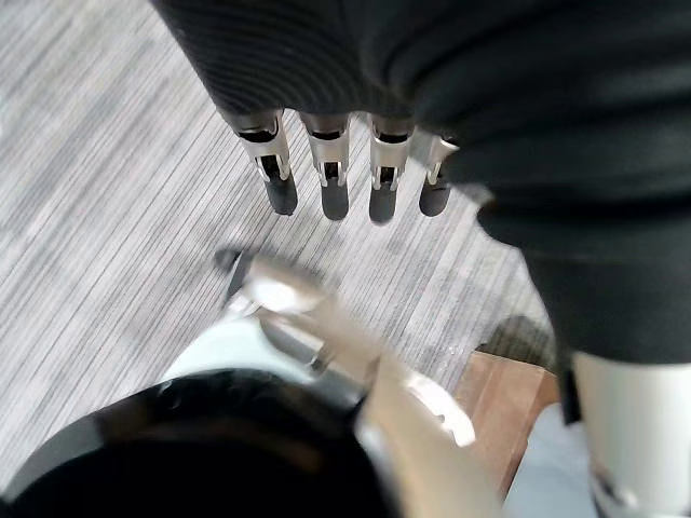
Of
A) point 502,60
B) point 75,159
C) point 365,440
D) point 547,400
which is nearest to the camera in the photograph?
point 502,60

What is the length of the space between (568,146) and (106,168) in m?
0.661

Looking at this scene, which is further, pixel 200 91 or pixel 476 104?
pixel 200 91

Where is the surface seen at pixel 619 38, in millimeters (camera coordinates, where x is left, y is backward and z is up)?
(-33, -41, 29)

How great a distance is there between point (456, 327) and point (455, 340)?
0.083ft

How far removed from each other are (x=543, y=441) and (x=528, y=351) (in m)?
0.269

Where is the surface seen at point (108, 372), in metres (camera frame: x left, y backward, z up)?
(0.386, -0.514, -0.161)

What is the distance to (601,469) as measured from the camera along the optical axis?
0.082 metres

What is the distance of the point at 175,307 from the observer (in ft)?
1.761

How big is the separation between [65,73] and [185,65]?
18.4cm

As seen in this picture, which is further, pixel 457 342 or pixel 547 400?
pixel 457 342

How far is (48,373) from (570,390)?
0.681 meters

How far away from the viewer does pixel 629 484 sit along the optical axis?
0.251ft

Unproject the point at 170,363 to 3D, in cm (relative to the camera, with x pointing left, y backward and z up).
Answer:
(30.0, -53.1, -15.0)

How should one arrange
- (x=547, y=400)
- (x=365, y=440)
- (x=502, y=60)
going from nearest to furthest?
(x=502, y=60) → (x=365, y=440) → (x=547, y=400)

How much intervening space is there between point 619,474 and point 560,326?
0.041 m

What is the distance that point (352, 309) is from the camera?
599mm

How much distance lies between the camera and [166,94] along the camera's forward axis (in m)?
0.551

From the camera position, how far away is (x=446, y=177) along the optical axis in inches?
2.87

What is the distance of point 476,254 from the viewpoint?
66.1 centimetres

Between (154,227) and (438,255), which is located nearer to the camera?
(154,227)

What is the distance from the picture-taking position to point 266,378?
0.234 m

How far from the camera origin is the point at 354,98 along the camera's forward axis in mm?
83
